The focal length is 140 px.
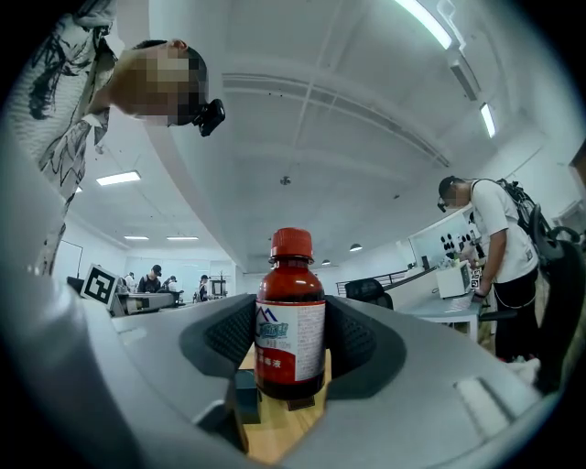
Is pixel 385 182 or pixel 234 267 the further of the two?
pixel 234 267

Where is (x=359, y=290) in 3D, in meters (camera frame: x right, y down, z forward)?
(0.509, 0.479, 0.958)

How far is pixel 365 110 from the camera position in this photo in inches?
65.23

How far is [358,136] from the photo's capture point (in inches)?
90.09

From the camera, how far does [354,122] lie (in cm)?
199.8

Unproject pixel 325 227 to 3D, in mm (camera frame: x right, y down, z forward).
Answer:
(1420, -59, 6036)

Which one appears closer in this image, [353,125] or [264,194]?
[353,125]

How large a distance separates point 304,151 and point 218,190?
5.935 feet

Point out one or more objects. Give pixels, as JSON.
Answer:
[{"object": "small brown bottle", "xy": [291, 320]}]

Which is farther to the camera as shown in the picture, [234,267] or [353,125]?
[234,267]

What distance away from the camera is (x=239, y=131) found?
2009mm

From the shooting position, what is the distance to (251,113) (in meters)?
1.749

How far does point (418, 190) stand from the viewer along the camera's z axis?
3768 millimetres

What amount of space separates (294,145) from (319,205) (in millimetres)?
2428

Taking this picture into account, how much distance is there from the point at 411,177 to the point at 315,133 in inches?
135.13

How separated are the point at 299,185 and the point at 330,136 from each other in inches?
58.03

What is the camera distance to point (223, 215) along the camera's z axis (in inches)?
95.98

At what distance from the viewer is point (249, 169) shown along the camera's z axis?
2.863 meters
